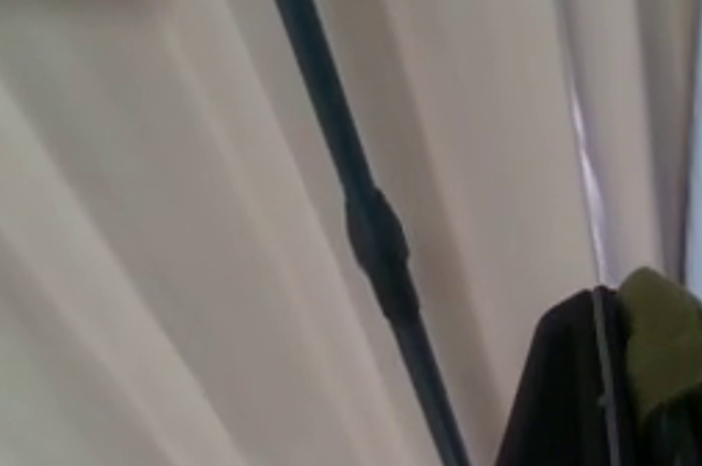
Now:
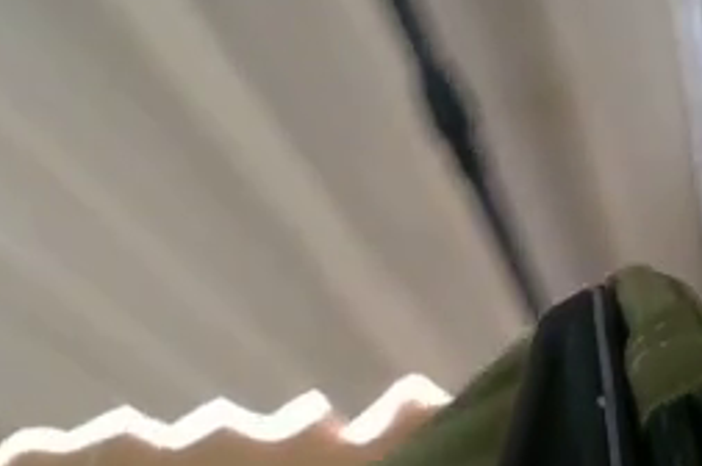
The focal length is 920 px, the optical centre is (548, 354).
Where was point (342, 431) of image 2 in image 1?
out of view
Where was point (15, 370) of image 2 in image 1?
out of view
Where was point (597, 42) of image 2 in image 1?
[491, 206]
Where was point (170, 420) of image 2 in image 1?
out of view
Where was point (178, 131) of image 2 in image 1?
[38, 330]
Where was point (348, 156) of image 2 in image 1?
[232, 343]
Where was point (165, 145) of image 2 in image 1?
[20, 348]
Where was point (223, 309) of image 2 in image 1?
out of view
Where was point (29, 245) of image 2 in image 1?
out of view
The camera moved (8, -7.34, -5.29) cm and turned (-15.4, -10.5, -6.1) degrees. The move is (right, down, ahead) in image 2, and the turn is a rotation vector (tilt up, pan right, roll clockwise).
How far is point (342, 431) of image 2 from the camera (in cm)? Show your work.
In image 1: out of view, so can't triangulate
Estimated depth ≈ 151.8 cm
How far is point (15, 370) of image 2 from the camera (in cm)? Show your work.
In image 1: out of view, so can't triangulate
Estimated depth ≈ 143.0 cm
